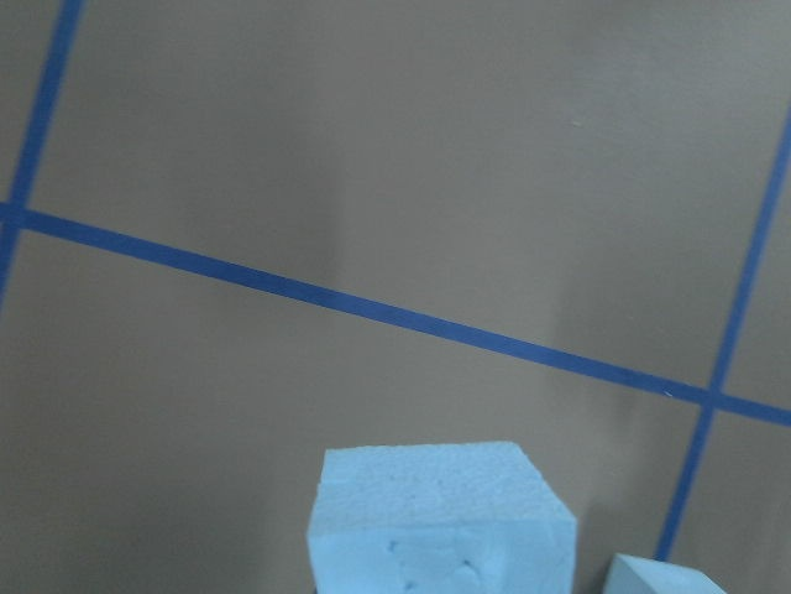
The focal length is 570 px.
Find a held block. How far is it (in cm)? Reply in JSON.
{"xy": [440, 520], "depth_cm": 9.8}
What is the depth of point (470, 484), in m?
0.110
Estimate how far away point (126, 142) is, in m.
0.289
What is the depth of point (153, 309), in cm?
29.7
